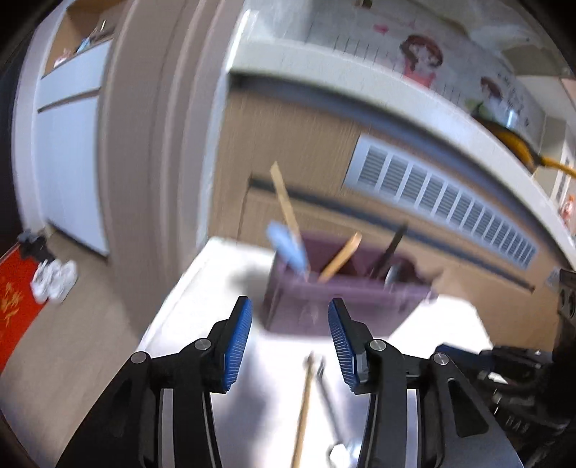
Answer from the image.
Between the wooden chopstick at (x=286, y=205) and the white-clothed table at (x=202, y=310), what's the distance (millimetres)?
That's roughly 200 mm.

Between the dark-handled spoon at (x=391, y=250) and the blue-handled utensil at (x=288, y=250), what's the distance (millimetres)?
That's roughly 152 mm.

Between the metal spoon at (x=333, y=414) and the grey vent grille at (x=443, y=202), what's the distance (millimetres)?
That's roughly 345 mm.

Between the wooden handle at (x=342, y=256) and pixel (x=181, y=116), what's the distance (millimetres)?
That's roughly 235 mm.

